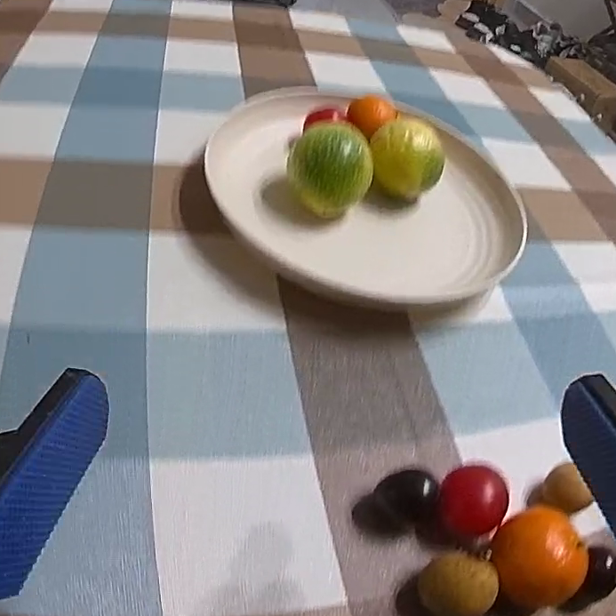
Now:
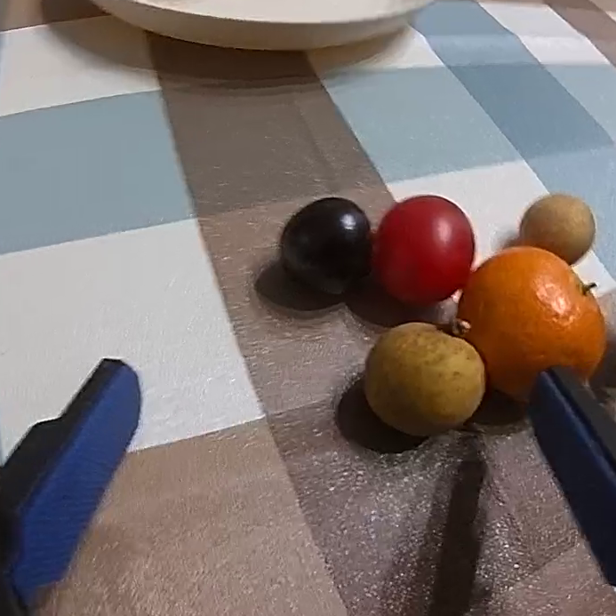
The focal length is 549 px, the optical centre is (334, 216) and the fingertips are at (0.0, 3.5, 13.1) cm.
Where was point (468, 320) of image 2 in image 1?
[495, 551]
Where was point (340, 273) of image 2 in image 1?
[414, 518]
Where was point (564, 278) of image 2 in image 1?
[566, 534]
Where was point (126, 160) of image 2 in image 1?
[260, 394]
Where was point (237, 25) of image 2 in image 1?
[354, 292]
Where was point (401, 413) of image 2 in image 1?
[440, 606]
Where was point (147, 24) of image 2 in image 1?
[278, 269]
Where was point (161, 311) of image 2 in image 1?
[282, 523]
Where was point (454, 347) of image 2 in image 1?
[482, 567]
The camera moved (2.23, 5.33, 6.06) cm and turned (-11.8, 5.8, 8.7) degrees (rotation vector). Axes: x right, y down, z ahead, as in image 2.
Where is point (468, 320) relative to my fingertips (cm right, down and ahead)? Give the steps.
In image 1: (495, 551)
Lens distortion: too large to triangulate
Depth ~ 12.7 cm
Right of the camera = (x - centre x) * depth / focal length = (468 - 334) * 12.7 / 549 = 3.1 cm
Down from the camera = (y - centre y) * depth / focal length = (320 - 216) * 12.7 / 549 = 2.4 cm
Offset = (right, down, depth) - fingertips = (3.1, 2.4, 12.7) - (0.0, 3.5, 13.1) = (3.1, -1.1, -0.4) cm
Would the fingertips close on that exact spot? maybe
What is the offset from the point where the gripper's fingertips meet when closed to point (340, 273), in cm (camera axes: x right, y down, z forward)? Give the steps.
In image 1: (414, 518)
Lens distortion: too large to triangulate
Depth ~ 13.8 cm
Right of the camera = (x - centre x) * depth / focal length = (340 - 334) * 13.8 / 549 = 0.2 cm
Down from the camera = (y - centre y) * depth / focal length = (273 - 216) * 13.8 / 549 = 1.4 cm
Offset = (right, down, depth) - fingertips = (0.2, 1.4, 13.8) - (0.0, 3.5, 13.1) = (0.2, -2.1, 0.7) cm
Would the fingertips close on that exact spot? maybe
